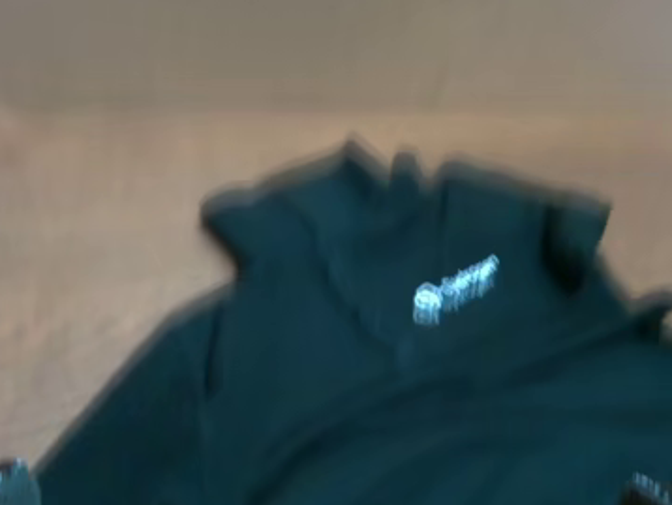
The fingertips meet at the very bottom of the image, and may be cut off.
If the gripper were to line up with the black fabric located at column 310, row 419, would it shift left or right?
I'm going with left.
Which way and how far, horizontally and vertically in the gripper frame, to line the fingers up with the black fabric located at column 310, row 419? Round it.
Go 1 centimetre left and 19 centimetres down.
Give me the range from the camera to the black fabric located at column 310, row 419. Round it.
41 centimetres.
